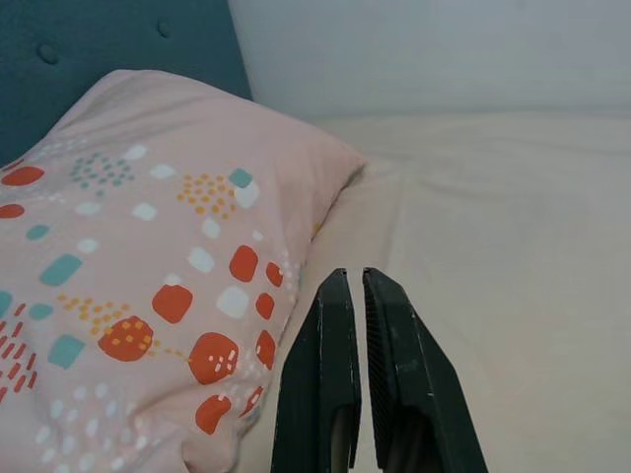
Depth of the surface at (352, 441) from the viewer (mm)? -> It's 73 millimeters away.
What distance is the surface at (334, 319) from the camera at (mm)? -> Somewhere near 83 millimeters.
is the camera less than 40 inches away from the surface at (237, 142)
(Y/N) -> Y.
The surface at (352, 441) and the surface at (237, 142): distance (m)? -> It comes to 0.417 meters.
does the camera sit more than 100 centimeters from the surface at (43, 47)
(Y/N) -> N.
